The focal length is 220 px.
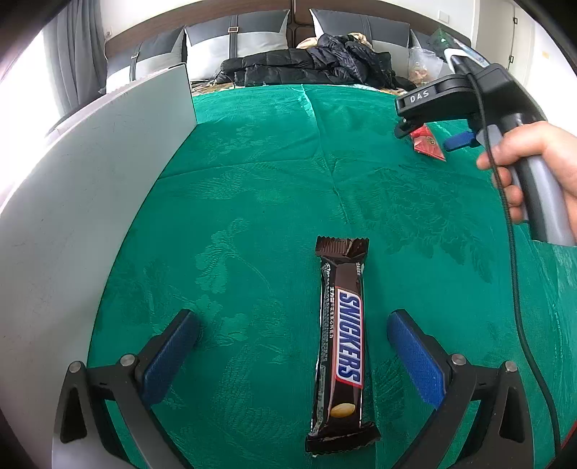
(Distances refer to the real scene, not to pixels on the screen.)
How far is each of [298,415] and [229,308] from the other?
6.7 cm

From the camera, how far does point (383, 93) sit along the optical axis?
1.273 feet

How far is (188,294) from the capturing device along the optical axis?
0.121m

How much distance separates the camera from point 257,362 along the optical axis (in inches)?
3.92

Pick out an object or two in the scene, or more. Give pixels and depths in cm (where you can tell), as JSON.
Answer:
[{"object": "green cloth", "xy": [252, 188], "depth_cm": 17.5}, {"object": "white board", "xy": [72, 202]}]

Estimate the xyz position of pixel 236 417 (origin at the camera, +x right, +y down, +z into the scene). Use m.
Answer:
(-0.026, 0.081, 0.082)

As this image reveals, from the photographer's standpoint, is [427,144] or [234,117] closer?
[427,144]

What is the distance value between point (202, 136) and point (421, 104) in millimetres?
250

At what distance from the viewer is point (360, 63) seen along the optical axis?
609 millimetres

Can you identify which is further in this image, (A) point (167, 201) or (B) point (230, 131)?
(B) point (230, 131)

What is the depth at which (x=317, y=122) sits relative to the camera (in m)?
0.254

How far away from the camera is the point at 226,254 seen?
137 mm

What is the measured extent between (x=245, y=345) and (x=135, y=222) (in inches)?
5.59

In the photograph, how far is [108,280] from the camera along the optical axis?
0.124 m

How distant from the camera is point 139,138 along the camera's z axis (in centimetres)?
15.0

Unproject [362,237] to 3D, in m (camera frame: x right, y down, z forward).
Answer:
(0.048, -0.007, 0.144)

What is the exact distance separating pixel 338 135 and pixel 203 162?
0.154m

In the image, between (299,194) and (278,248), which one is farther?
(299,194)
